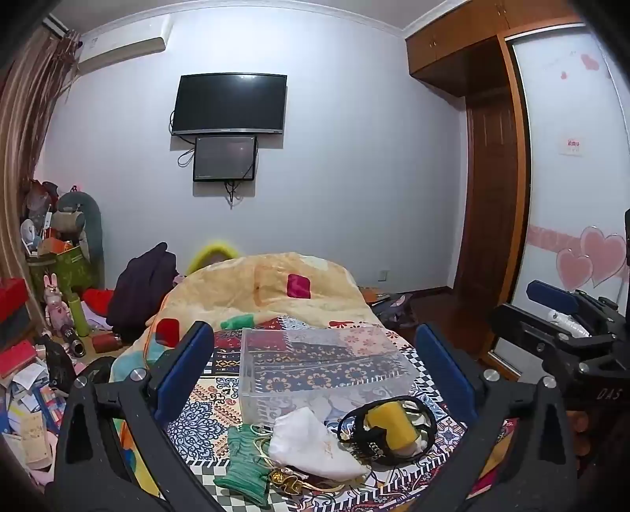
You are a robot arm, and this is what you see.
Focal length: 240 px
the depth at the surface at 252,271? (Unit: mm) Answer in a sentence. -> From where the picture was taken, the surface at 252,271 is about 814 millimetres away.
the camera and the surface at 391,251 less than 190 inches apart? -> Yes
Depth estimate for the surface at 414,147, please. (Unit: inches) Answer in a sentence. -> Measured from the camera, the surface at 414,147 is 68.7 inches away.
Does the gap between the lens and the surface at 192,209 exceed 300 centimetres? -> No
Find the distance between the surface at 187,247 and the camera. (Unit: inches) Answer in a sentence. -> The estimated depth of the surface at 187,247 from the camera is 57.3 inches.
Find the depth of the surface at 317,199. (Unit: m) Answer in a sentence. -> Relative to the camera, the surface at 317,199 sits at a depth of 1.634 metres.
